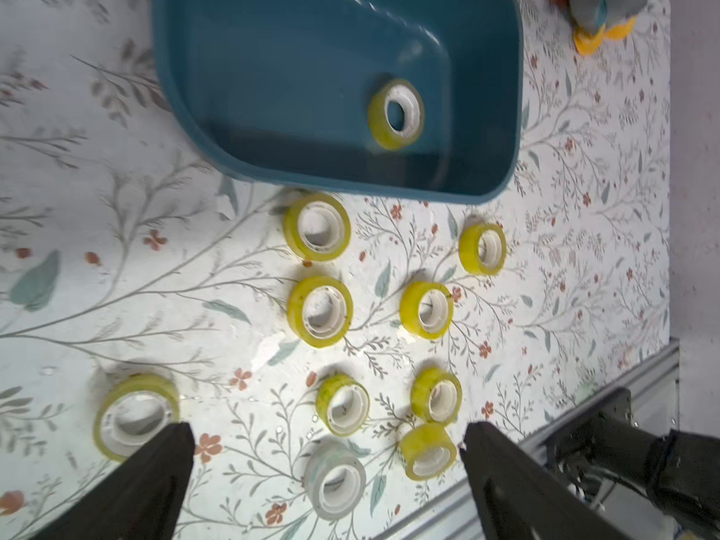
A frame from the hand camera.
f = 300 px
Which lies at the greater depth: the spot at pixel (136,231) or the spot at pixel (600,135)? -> spot at pixel (600,135)
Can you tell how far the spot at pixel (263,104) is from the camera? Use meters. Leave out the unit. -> 0.209
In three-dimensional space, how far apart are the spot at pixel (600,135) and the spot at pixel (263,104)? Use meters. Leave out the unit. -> 0.474
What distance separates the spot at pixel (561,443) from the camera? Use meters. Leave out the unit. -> 0.415
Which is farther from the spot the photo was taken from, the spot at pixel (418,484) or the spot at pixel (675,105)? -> spot at pixel (675,105)
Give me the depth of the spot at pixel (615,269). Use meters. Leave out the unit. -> 0.490
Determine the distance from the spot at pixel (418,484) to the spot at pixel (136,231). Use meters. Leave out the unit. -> 0.317
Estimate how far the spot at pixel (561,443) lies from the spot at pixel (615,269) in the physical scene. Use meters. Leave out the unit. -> 0.258
